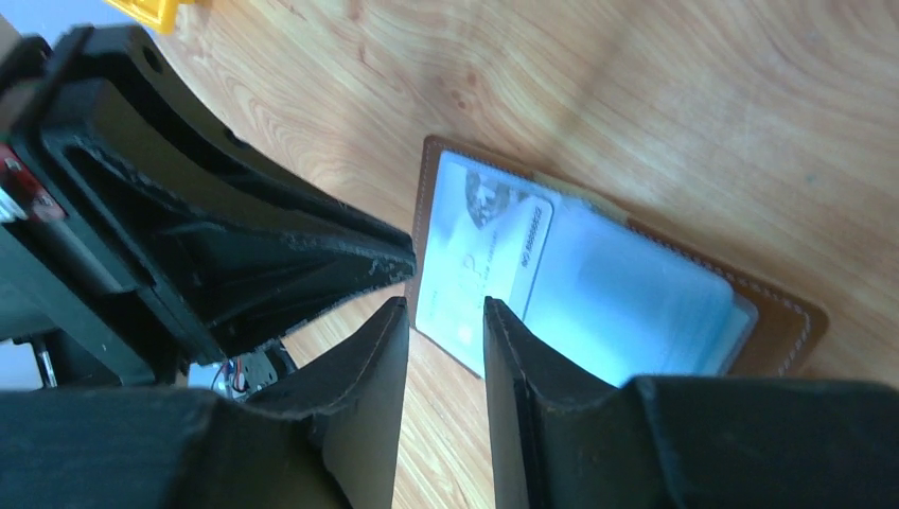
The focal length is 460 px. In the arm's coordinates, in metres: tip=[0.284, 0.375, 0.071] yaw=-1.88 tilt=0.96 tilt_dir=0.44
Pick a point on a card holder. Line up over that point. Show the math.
Card holder: pixel (791, 323)
Going straight down, the gripper lands at: (514, 276)
Offset right in the image ~ 0.089 m
Offset up in the image ~ 0.002 m
Image right, in the arm's axes = (cos(yaw), sin(yaw)) = (cos(-1.88), sin(-1.88)) = (-0.304, -0.953)
Image up, in the arm's axes = (-sin(yaw), cos(yaw)) = (0.953, -0.304)
Move = offset right * image right + offset up * image up = 0.089 * (-0.304, -0.953) + 0.002 * (0.953, -0.304) = (-0.025, -0.085) m
Target = tip + move = (0.284, 0.375) + (-0.025, -0.085) = (0.259, 0.290) m
Distance to move = sqrt((-0.025)**2 + (-0.085)**2) = 0.089 m
Lined up to begin with (within 0.02 m)? 0.089 >= 0.02, so no
